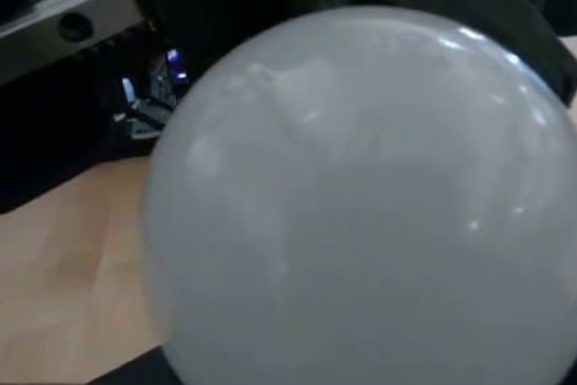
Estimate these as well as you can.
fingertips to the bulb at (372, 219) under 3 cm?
No.

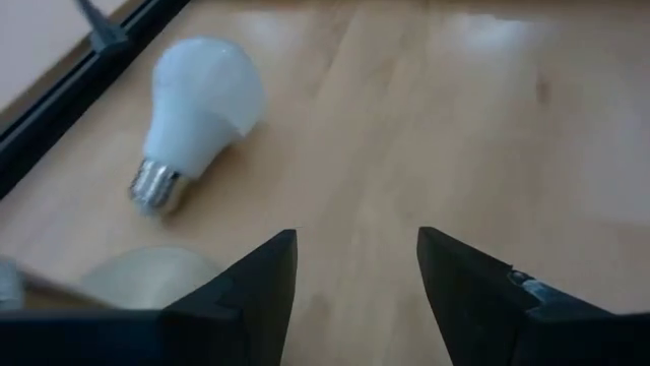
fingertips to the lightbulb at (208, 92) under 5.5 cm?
No.

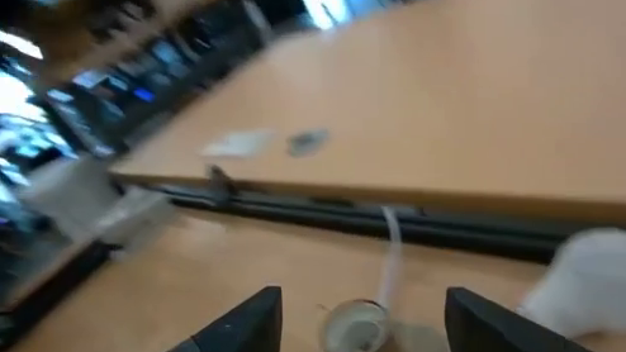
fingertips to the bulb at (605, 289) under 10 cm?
No.

